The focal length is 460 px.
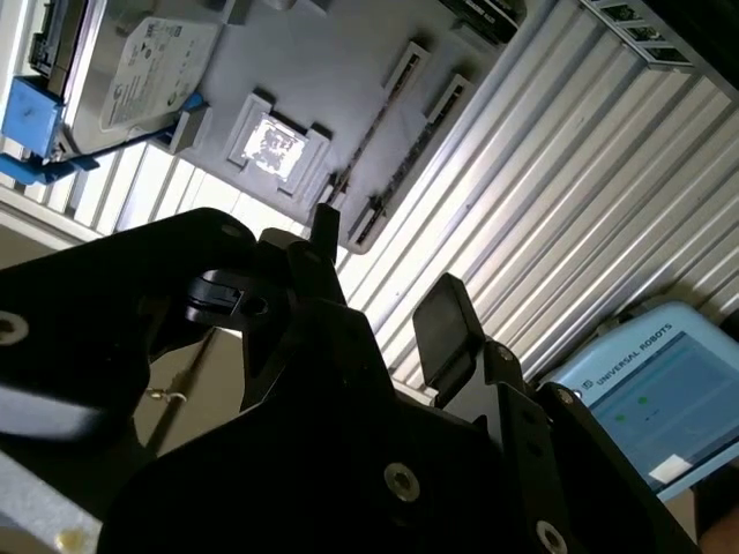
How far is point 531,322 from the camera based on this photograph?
0.424 m

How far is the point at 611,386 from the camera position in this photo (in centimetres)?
41.1

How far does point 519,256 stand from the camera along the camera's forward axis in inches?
15.41

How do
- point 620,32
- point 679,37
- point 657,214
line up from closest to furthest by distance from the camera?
point 679,37
point 620,32
point 657,214

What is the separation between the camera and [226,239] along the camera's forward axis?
0.105 metres

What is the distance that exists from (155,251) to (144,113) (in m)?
0.209

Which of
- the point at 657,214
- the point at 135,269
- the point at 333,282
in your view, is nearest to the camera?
the point at 135,269

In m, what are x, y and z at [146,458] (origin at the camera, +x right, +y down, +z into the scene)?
(-0.033, 0.027, 0.068)

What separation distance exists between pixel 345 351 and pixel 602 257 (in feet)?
1.215

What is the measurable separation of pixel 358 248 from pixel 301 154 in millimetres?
84

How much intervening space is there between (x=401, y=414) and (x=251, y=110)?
29.8 cm

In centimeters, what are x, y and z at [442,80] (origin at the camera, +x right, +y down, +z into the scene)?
(5.2, -13.8, 32.0)

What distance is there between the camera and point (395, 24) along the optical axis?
0.304 m

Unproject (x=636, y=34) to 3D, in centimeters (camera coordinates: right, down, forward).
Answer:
(17.0, -15.4, 28.6)

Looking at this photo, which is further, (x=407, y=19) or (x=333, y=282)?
(x=407, y=19)

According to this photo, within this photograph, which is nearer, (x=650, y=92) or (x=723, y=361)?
(x=650, y=92)

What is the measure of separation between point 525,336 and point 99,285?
0.406 metres

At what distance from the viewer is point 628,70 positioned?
32.2cm

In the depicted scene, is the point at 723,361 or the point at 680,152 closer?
the point at 680,152

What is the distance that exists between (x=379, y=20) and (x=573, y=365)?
324 mm

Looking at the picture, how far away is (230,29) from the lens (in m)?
0.306

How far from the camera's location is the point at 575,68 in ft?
1.058

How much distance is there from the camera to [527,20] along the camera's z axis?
1.013ft
